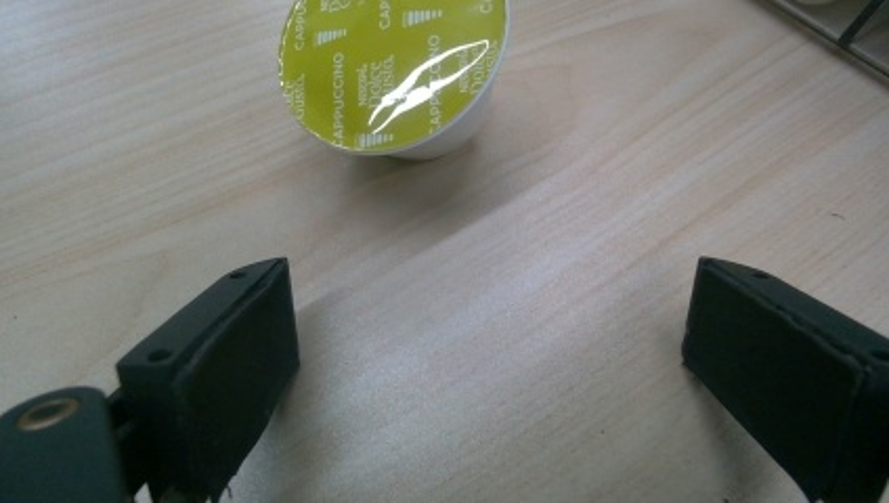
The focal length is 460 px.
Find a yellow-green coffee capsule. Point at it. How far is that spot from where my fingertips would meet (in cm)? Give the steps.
Where the fingertips would meet: at (483, 281), depth: about 11.4 cm
Yellow-green coffee capsule: at (393, 72), depth: about 9.9 cm
Forward = object depth - fingertip depth = 9.9 - 11.4 = -1.5 cm
Right of the fingertips: about -2.1 cm
Down from the fingertips: about -4.7 cm
Total distance = sqrt(forward^2 + right^2 + down^2) = sqrt((-1.5)^2 + (-2.1)^2 + (-4.7)^2) = 5.4 cm
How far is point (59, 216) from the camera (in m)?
0.123
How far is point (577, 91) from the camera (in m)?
0.143
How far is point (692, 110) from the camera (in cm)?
14.0
